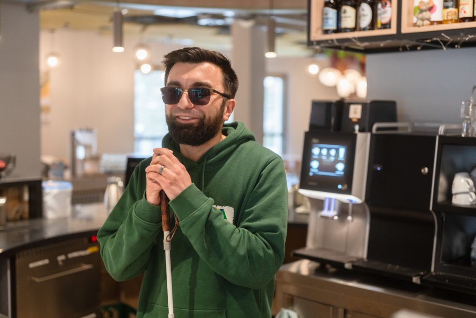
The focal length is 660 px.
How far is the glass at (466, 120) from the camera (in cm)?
250.0
